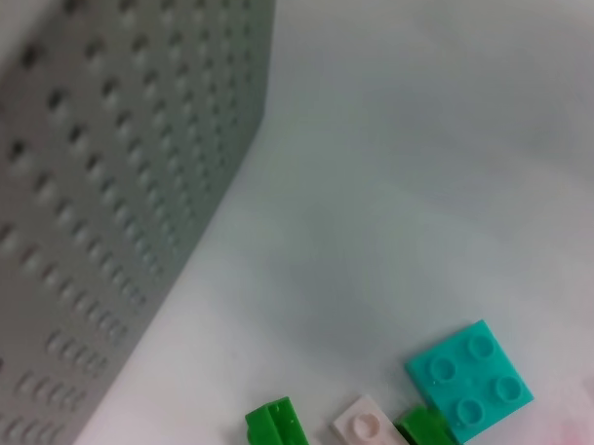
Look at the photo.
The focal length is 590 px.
1. If you measured straight from the teal block located at (470,379) to the green block located at (275,427) with a ruler, what would you get? Round it. Tell me briefly.
Around 7 cm, point to point.
2. Let me know the depth of the green block located at (275,427). Round it. Tell me briefly.
I'd estimate 19 cm.
3. Please report the distance between the lens and the teal block located at (470,379). Round it. Tell me briefly.
It's roughly 20 cm from the lens.
4. Need depth of pixel (280,397) from the camera. Round it. Tell me briefly.
About 20 cm.
5. Quick one: depth of pixel (224,69)? Round it. Tell me briefly.
Roughly 16 cm.
